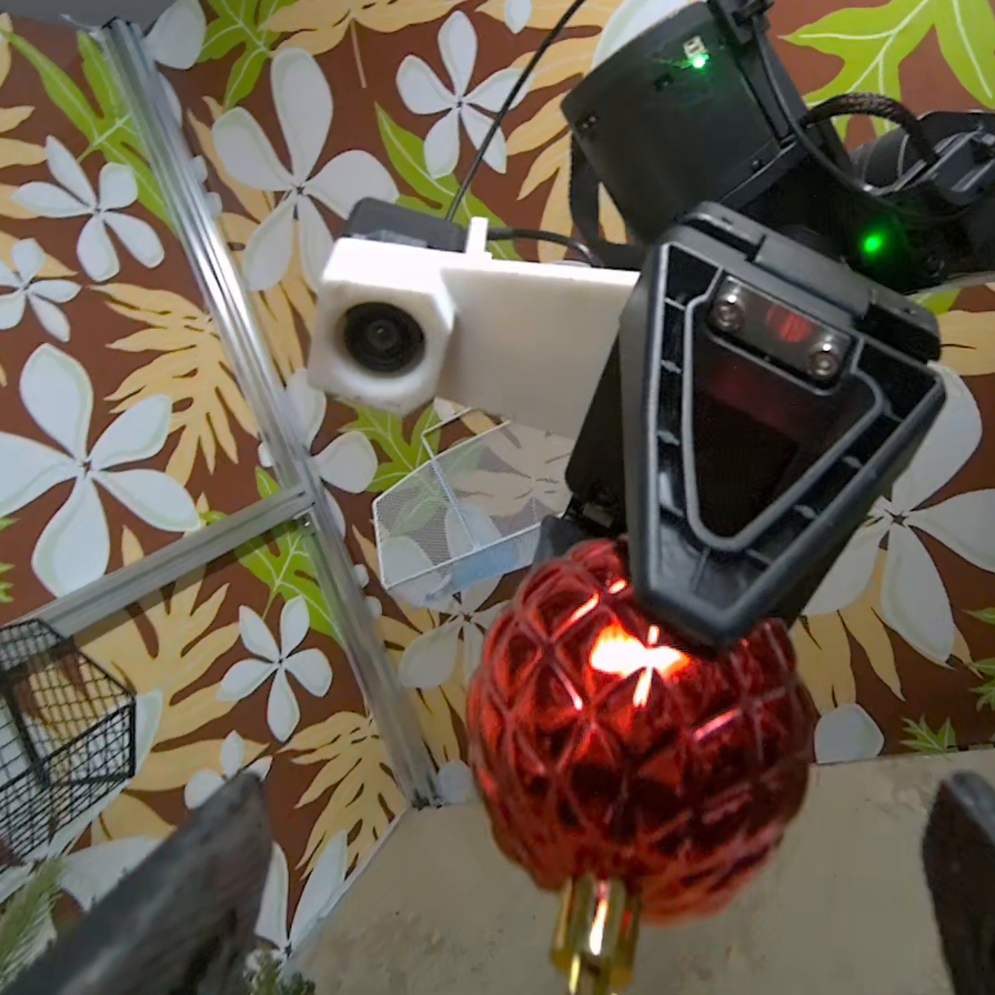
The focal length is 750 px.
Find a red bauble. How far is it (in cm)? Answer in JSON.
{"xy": [641, 753], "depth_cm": 9.8}
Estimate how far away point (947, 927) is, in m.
0.092
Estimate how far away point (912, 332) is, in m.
0.161
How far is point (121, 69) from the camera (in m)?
0.857
